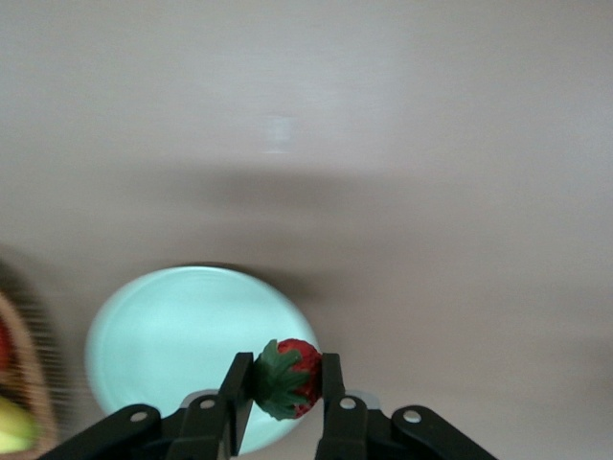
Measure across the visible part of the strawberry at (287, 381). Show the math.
True size ≈ 3.0 cm
Opposite edges: (287, 339), (287, 418)
Size in pixels = 418 − 339 = 79 px
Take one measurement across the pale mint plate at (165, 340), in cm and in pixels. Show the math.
True size ≈ 18.8 cm
Opposite edges: (88, 376), (275, 290)
Size in pixels = √((275 − 88)² + (376 − 290)²) = 206 px
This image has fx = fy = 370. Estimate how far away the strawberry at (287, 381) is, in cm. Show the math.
Distance = focal length × true size / size in pixels = 370 × 3.0 / 79 = 14.1 cm
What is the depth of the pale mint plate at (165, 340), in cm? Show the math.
Distance = focal length × true size / size in pixels = 370 × 18.8 / 206 = 33.8 cm
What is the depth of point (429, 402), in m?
0.382
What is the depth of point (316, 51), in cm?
29.1
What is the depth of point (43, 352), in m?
0.352
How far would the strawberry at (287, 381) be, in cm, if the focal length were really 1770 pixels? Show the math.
Distance = focal length × true size / size in pixels = 1770 × 3.0 / 79 = 67.2 cm
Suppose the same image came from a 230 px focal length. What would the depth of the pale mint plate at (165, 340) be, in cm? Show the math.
Distance = focal length × true size / size in pixels = 230 × 18.8 / 206 = 21.0 cm
